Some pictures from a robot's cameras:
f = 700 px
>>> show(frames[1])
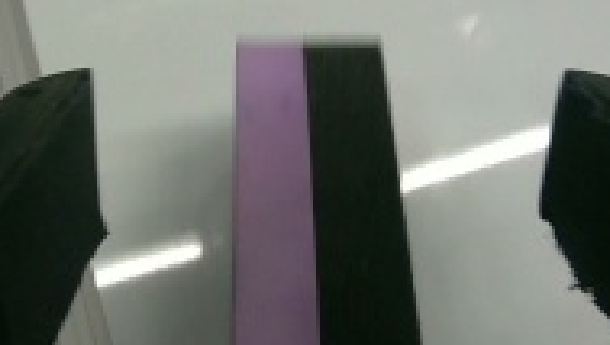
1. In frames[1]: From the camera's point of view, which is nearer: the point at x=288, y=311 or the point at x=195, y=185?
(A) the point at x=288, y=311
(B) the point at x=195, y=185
A
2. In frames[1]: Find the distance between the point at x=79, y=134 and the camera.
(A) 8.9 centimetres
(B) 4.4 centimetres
A
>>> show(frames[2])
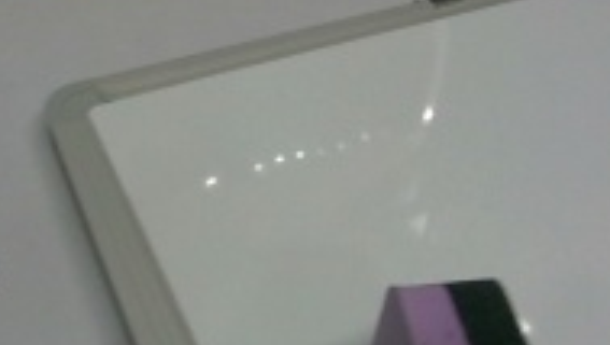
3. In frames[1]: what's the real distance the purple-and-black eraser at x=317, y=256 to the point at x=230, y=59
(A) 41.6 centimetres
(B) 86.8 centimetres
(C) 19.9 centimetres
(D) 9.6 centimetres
D
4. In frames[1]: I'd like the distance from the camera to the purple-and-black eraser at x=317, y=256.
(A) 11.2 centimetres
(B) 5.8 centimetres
A
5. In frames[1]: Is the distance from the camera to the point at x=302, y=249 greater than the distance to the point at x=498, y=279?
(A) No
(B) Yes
A
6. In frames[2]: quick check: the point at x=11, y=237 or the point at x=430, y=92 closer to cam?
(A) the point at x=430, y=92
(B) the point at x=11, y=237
B
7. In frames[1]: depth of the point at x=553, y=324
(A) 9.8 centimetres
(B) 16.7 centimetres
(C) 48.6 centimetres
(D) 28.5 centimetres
B
